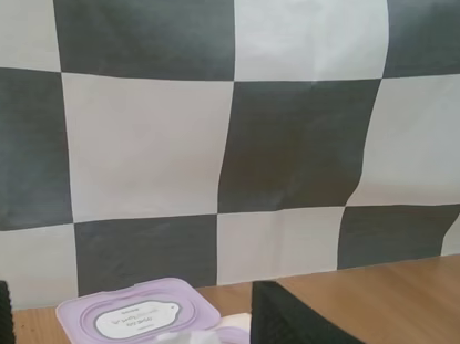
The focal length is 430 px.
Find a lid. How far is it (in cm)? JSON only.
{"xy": [106, 325], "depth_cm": 29.6}
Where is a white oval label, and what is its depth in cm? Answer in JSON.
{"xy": [133, 320], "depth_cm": 30.7}
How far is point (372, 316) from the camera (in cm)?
44.6
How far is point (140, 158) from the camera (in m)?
0.42
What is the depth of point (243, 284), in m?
0.50
